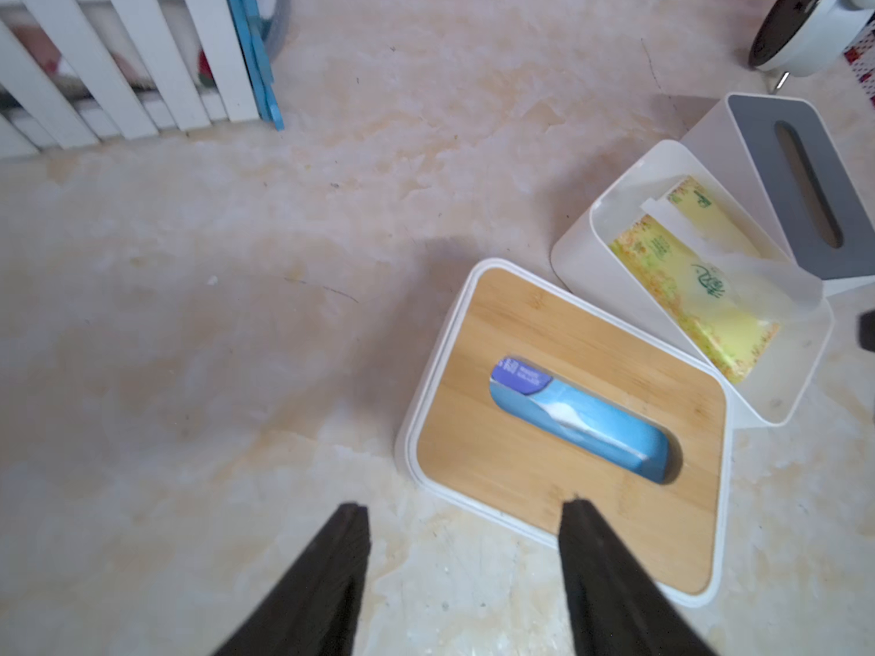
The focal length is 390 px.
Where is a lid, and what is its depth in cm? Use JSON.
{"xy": [499, 461], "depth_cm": 19.5}
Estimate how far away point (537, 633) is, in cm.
22.9
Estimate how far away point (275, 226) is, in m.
0.26
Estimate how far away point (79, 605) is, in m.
0.18
